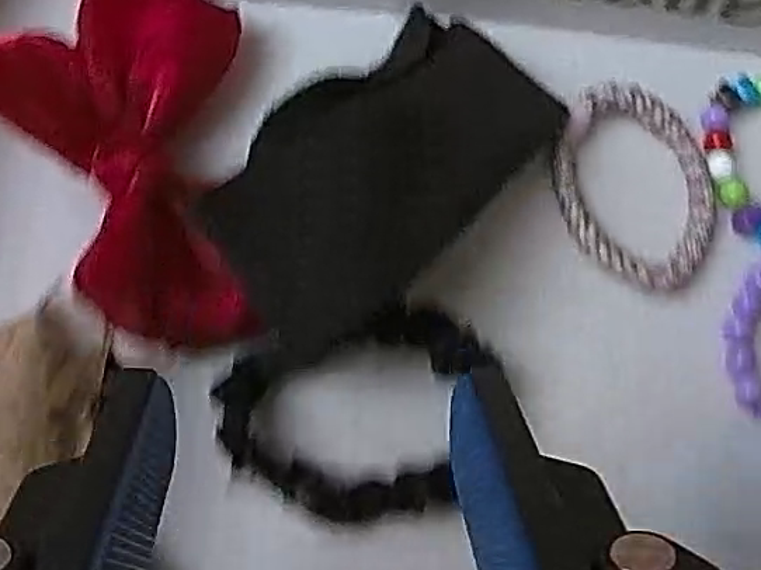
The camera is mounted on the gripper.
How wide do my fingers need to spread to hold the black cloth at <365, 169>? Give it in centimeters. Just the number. 4.9
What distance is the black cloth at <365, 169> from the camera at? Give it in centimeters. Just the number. 19.3
